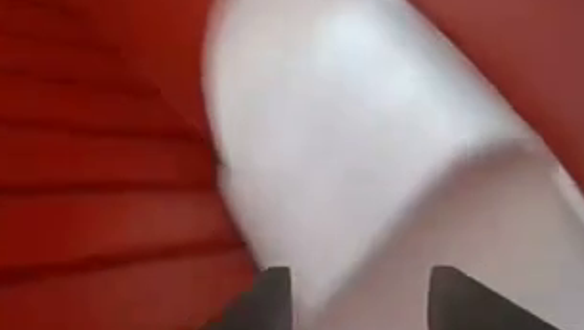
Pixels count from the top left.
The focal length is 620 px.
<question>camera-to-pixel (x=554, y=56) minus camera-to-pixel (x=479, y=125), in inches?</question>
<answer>1.4</answer>
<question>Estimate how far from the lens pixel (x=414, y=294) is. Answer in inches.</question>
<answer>7.7</answer>
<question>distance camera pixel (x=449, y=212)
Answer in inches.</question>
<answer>7.1</answer>
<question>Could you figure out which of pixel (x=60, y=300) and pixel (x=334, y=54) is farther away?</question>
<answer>pixel (x=334, y=54)</answer>
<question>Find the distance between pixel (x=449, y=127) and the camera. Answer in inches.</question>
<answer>6.7</answer>
